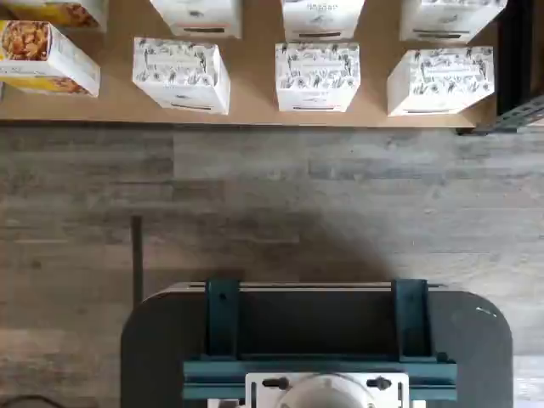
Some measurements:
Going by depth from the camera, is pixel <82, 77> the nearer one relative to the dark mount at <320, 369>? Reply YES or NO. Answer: NO
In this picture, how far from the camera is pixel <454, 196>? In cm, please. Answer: approximately 99.0 cm
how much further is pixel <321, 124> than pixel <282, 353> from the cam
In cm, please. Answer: approximately 27.8 cm
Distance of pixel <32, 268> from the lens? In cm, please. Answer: approximately 101.5 cm
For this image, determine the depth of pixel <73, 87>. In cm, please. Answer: approximately 88.4 cm
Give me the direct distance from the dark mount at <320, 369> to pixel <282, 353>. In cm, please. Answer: approximately 9.4 cm
